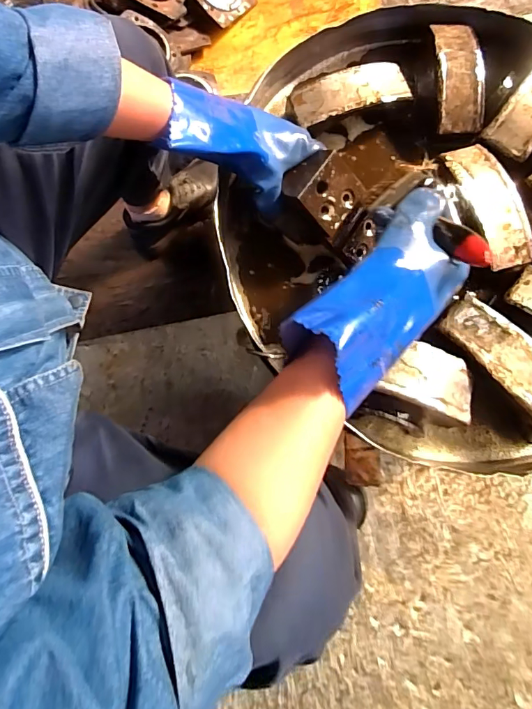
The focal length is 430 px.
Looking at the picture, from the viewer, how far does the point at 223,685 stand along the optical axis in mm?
282

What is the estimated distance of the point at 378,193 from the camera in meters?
0.450

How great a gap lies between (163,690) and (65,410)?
136 millimetres

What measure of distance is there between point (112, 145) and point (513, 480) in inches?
32.52

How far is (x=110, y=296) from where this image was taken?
0.865 meters

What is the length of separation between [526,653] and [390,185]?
0.768 m

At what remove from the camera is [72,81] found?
0.865ft

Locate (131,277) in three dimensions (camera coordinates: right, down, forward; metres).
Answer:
(-0.272, -0.177, 0.865)

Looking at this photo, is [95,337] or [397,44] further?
[95,337]

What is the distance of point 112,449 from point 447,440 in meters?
0.358

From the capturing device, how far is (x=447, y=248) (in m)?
0.348

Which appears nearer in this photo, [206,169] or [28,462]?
[28,462]

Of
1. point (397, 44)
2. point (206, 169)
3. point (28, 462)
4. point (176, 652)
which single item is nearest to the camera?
point (28, 462)

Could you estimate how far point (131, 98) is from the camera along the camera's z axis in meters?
0.315

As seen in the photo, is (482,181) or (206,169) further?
(206,169)

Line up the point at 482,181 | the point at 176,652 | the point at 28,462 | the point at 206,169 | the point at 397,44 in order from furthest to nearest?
the point at 206,169
the point at 397,44
the point at 482,181
the point at 176,652
the point at 28,462

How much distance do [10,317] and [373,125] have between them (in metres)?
0.501

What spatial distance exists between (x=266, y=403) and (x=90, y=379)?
23.82 inches

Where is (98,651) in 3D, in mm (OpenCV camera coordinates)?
(-71, 115, 233)

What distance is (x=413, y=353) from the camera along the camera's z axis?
1.525 ft

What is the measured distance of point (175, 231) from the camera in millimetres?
825

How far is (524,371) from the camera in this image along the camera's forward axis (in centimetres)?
46.5

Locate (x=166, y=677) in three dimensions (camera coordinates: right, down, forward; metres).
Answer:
(-0.046, 0.139, 0.261)
